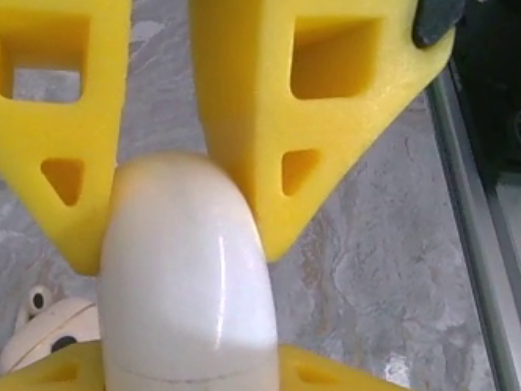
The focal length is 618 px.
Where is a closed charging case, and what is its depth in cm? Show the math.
Pixel: (187, 322)
Edge pixels: (103, 345), (276, 331)
Size in pixels = √((276 - 103)² + (345 - 331)²) = 174 px
Real size ≈ 1.9 cm
Depth = focal length × real size / size in pixels = 618 × 1.9 / 174 = 6.7 cm
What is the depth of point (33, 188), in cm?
7.0
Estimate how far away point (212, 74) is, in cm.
9.2
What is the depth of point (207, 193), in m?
0.072
